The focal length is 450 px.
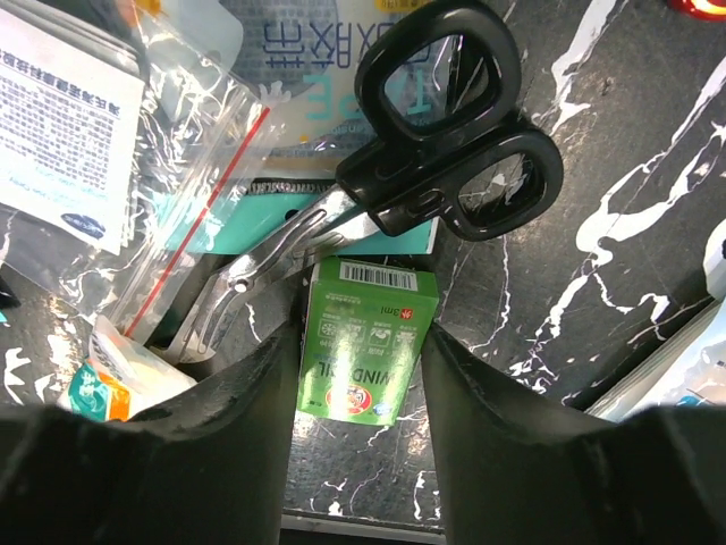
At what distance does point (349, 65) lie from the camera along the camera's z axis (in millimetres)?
92

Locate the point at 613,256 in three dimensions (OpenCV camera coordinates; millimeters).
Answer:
(75, -6, 135)

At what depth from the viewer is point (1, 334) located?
0.152m

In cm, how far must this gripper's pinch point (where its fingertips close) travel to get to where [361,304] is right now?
2.7

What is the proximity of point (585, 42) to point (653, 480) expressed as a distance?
100 millimetres

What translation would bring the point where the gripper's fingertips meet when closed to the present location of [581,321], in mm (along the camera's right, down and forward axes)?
(74, -4, 0)

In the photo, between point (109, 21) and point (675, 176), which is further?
point (675, 176)

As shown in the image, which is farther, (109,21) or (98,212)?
(98,212)

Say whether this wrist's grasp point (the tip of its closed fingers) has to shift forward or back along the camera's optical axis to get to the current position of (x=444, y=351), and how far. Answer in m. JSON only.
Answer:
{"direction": "back", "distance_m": 0.034}

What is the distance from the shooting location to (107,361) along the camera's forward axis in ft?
0.428

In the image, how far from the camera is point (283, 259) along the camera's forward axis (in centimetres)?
12.6

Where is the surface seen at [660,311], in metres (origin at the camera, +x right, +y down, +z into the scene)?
(0.098, 0.011, 0.147)

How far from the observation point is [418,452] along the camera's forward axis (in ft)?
0.629

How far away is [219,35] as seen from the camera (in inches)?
3.48

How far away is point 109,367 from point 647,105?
0.166 meters

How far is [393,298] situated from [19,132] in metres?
0.097

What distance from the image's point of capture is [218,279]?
5.00 inches

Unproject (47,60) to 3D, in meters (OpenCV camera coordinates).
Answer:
(-0.065, -0.044, 0.090)

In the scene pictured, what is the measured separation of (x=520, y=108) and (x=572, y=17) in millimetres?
21

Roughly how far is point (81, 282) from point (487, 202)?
11.8 centimetres

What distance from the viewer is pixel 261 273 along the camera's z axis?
0.419ft

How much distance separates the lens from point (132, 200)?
10.8 cm

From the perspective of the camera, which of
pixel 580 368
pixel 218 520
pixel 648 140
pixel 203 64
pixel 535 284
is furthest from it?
pixel 580 368

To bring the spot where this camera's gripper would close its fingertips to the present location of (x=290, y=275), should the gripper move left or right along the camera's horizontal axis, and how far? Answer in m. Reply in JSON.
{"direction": "left", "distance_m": 0.022}

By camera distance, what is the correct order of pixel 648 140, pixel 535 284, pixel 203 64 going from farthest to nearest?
pixel 535 284 > pixel 648 140 > pixel 203 64

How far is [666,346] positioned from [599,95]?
9.0cm

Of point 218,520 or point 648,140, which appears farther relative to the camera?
point 648,140
